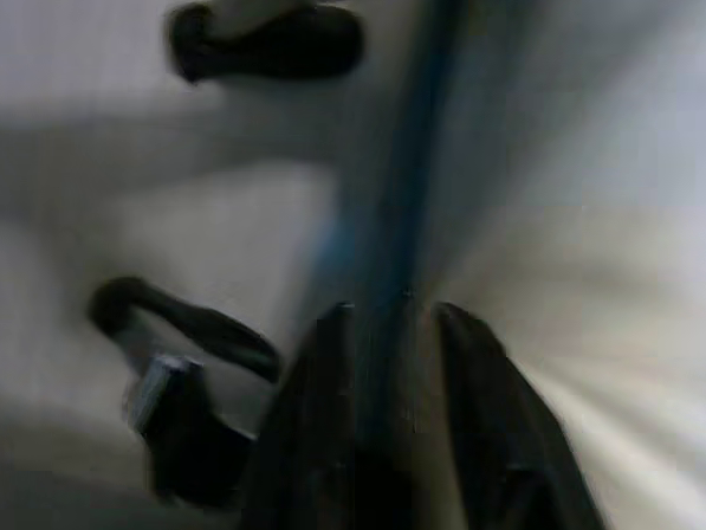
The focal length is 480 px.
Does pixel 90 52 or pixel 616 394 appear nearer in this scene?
pixel 616 394

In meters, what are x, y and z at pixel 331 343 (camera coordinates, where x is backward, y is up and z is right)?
(-0.093, -0.015, -0.004)

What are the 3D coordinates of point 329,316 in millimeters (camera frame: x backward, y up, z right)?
(-104, -11, -5)

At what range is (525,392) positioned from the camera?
0.09m

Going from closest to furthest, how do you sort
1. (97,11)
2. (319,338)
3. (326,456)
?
(326,456), (319,338), (97,11)

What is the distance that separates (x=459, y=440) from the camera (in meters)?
0.09

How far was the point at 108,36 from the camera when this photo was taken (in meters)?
0.53

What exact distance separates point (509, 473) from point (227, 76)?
563 mm

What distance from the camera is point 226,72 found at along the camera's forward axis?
54.9cm

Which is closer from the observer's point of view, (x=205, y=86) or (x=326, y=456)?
(x=326, y=456)

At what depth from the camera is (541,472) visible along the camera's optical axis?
7.1 cm

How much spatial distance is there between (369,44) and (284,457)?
0.57 meters

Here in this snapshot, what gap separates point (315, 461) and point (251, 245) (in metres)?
0.56

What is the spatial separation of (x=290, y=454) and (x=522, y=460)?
3.5 cm

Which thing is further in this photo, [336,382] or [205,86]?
[205,86]

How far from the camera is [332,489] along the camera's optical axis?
0.07 metres

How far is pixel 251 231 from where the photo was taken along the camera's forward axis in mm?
609

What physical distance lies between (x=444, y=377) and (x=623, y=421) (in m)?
0.04

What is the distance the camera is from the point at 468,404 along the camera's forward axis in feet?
0.28

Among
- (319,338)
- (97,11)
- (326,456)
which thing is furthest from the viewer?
(97,11)

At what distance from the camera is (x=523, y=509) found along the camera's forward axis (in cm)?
7.1

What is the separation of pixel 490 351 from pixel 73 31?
2.022ft

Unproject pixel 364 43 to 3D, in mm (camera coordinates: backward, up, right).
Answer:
(-558, 257, 14)
